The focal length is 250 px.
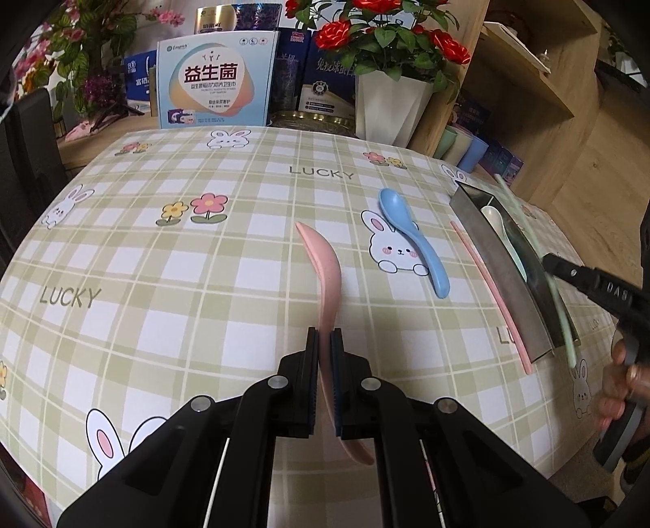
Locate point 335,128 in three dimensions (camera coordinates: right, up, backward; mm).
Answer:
(31, 358, -559)

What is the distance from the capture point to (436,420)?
5.9 cm

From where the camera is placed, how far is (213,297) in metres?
0.175

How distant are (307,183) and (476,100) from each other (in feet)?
2.455

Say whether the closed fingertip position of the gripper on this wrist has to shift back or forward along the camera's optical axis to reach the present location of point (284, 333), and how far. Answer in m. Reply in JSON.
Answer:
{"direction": "forward", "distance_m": 0.039}

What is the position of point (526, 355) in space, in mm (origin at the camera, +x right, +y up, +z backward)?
(211, -89, -184)

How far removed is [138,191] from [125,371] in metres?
0.228

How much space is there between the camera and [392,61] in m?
0.315

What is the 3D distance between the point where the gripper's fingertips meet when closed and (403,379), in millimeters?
79

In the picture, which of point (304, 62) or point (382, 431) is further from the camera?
point (304, 62)

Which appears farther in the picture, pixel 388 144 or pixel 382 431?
pixel 388 144

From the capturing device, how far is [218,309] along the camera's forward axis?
17.0cm

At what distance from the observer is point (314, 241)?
16.0 cm

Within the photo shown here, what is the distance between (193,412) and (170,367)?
0.319 feet

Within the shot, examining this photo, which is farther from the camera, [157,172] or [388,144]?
[388,144]

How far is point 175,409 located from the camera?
0.117 metres

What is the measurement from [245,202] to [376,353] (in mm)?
199

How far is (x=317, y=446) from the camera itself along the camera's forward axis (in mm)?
124

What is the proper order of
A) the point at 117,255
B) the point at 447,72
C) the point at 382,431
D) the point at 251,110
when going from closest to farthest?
the point at 382,431 < the point at 117,255 < the point at 447,72 < the point at 251,110

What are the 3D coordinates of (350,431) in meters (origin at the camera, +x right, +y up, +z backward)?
(0.008, -0.048, -0.063)

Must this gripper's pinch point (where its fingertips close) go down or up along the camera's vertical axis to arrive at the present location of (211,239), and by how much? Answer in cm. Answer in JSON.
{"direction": "up", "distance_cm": 6.3}

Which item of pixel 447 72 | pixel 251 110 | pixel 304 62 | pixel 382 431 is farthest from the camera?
pixel 304 62

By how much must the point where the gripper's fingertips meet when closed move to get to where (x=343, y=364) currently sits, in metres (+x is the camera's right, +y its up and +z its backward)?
(0.008, 0.000, 0.043)

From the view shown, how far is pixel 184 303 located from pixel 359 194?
0.787ft

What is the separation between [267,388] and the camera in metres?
0.075

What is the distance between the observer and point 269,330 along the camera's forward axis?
0.555ft
